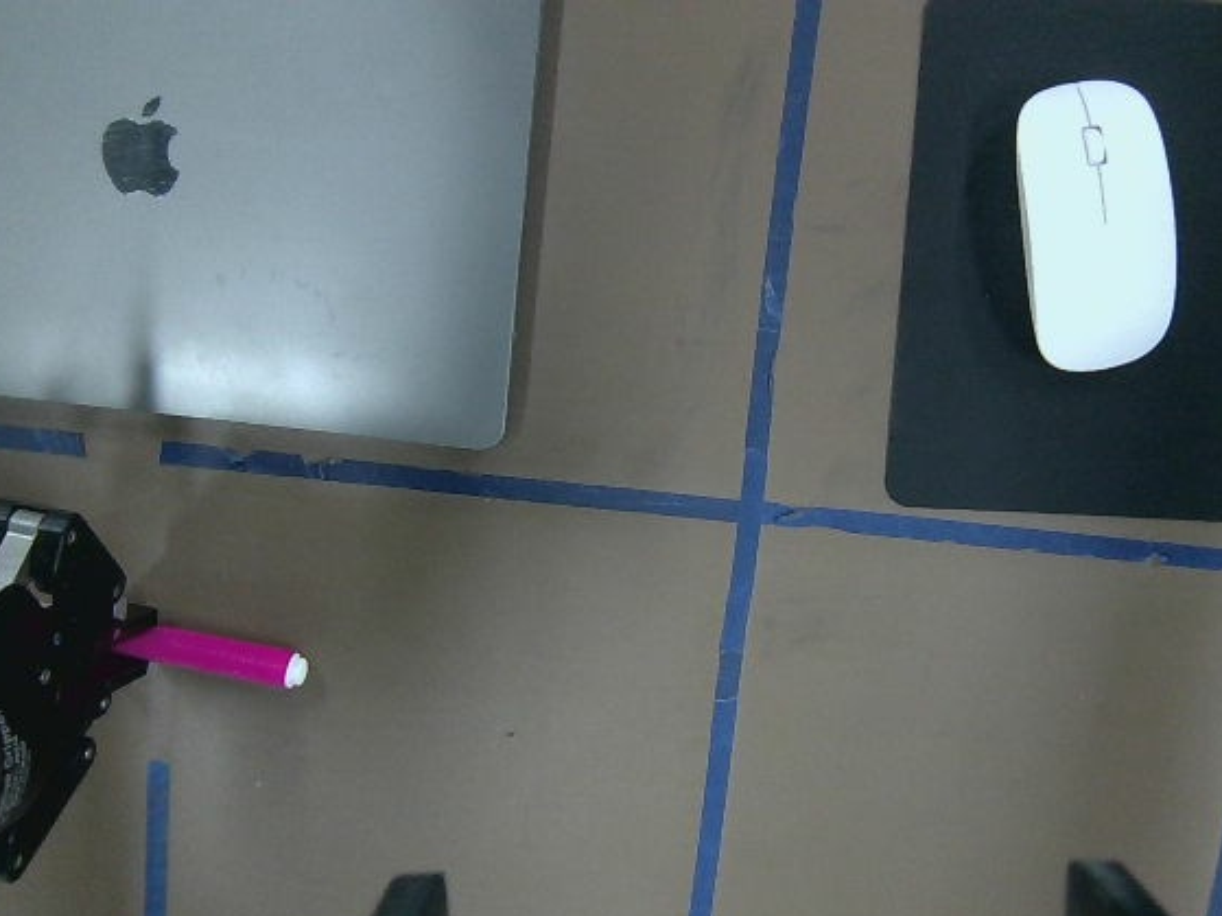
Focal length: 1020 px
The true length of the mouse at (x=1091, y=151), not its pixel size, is 11.3 centimetres.
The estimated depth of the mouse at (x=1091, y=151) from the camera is 39.4 centimetres.
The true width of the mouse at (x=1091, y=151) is 6.0 centimetres.
